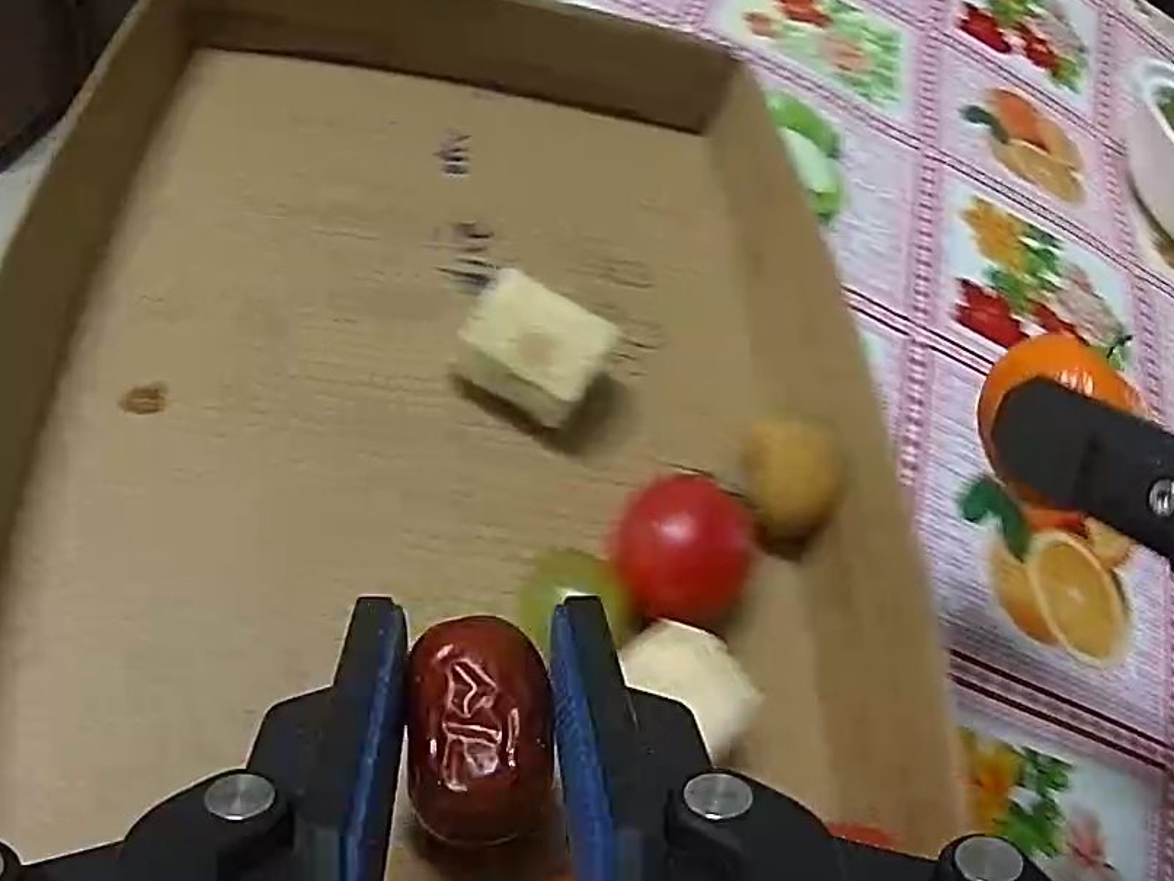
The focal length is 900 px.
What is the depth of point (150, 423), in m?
0.204
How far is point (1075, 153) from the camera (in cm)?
39.7
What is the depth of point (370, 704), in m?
0.093
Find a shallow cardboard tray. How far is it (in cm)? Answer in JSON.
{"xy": [56, 372], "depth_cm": 20.6}
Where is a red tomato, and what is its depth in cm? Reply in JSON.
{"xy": [681, 546], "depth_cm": 18.3}
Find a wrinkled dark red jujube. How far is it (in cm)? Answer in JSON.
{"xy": [477, 736], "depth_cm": 10.7}
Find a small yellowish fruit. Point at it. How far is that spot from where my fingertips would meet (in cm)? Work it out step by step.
Where the fingertips would meet: pixel (474, 627), depth: about 13.1 cm
Small yellowish fruit: pixel (793, 473), depth: about 20.9 cm
Forward = object depth - fingertip depth = 20.9 - 13.1 = 7.8 cm
Right of the fingertips: about 7.8 cm
Down from the fingertips: about -1.5 cm
Straight-line distance = sqrt(forward^2 + right^2 + down^2) = sqrt(7.8^2 + 7.8^2 + (-1.5)^2) = 11.1 cm
